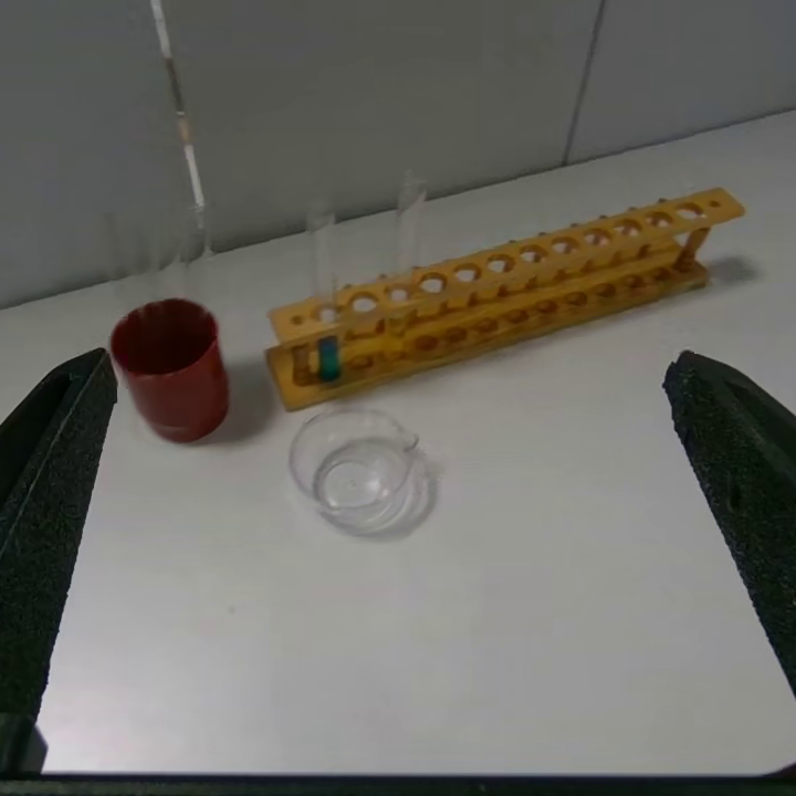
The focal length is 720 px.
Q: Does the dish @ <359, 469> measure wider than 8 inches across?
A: No
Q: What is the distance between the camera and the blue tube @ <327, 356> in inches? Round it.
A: Roughly 23 inches
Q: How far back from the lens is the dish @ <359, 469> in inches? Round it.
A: Roughly 21 inches
